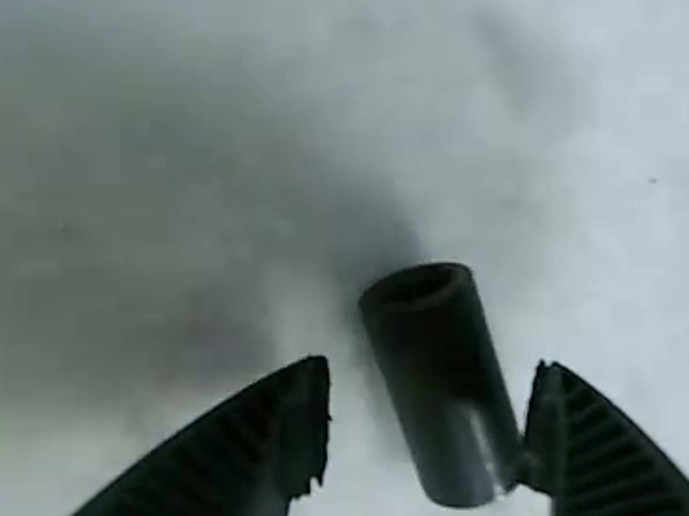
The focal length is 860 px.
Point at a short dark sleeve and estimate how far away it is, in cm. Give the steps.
Location: (438, 385)
Edges: (408, 270), (485, 503)
Size in pixels = √((485 − 408)² + (503 − 270)²) = 245 px
Physical size ≈ 3.4 cm
Depth = focal length × physical size / size in pixels = 860 × 3.4 / 245 = 11.9 cm
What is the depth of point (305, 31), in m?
0.114
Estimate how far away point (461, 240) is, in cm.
12.9
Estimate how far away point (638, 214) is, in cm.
14.9
